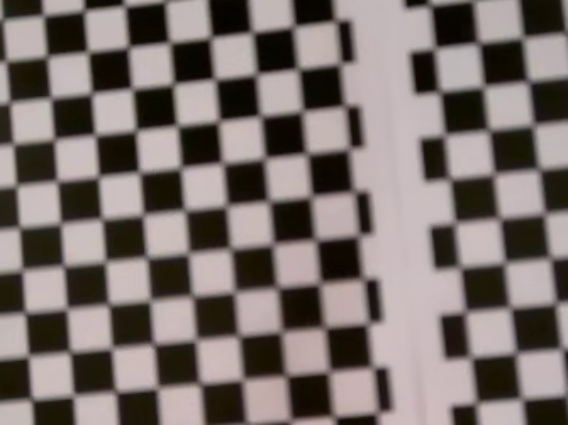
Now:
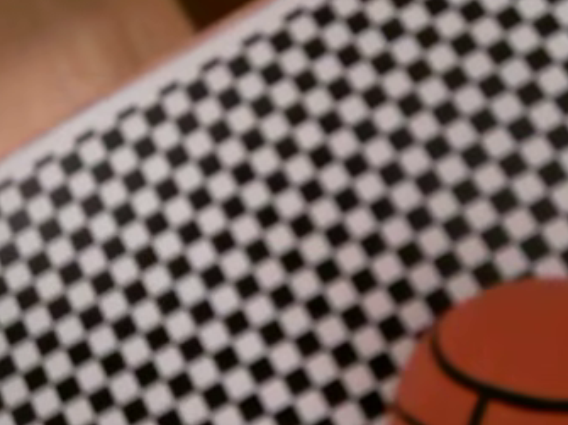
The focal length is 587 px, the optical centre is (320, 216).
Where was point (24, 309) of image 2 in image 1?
out of view
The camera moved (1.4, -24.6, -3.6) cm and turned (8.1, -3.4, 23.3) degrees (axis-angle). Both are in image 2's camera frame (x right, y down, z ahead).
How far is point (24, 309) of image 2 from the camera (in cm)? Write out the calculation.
Same point in image 1: out of view, so can't triangulate
Estimated depth ≈ 15.5 cm
